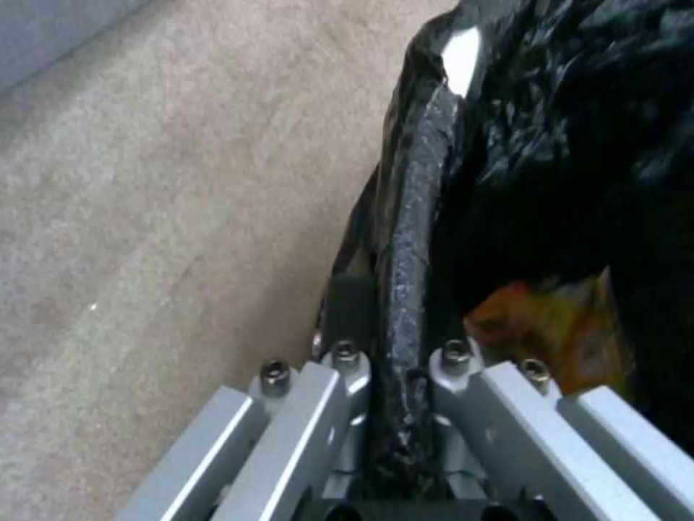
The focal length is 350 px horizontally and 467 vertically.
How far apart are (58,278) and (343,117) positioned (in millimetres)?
296

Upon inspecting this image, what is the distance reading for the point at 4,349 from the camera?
254 millimetres

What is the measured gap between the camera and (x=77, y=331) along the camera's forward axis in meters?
0.272

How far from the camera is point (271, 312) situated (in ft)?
1.092

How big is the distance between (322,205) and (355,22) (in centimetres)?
20.7

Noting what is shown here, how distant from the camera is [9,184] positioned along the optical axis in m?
0.277

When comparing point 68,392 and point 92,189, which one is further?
point 92,189

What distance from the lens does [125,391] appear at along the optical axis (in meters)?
0.275

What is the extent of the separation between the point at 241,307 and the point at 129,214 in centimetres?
11.2

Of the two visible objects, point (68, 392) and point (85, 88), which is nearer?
point (68, 392)

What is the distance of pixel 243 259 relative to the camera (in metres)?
0.334

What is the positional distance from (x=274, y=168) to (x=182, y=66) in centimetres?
11.8

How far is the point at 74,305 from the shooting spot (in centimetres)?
27.6

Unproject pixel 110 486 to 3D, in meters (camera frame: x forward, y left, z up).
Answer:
(0.258, 0.176, -0.123)

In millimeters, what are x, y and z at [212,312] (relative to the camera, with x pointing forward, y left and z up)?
(313, 122, -32)

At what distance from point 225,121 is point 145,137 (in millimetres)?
73

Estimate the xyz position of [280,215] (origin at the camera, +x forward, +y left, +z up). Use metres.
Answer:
(0.358, 0.071, 0.037)

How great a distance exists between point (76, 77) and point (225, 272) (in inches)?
7.26

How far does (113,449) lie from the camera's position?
0.264m

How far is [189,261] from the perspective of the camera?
1.032 ft

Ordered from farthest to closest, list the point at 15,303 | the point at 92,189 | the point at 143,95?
the point at 143,95
the point at 92,189
the point at 15,303

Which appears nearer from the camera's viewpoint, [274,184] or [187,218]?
[187,218]

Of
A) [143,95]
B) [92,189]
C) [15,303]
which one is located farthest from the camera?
[143,95]
